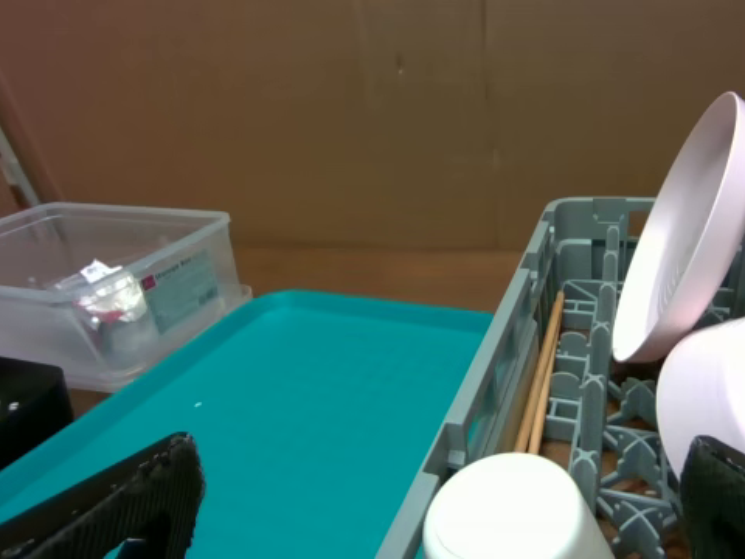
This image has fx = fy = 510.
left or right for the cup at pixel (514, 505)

right

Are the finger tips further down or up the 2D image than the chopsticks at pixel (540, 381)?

down

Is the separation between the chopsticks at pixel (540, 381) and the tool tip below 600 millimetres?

yes

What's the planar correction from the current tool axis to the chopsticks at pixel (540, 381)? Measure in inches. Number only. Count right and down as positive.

(2.8, 5.7)

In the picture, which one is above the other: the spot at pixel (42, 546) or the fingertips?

the fingertips

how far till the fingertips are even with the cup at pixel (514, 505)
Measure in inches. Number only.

2.0

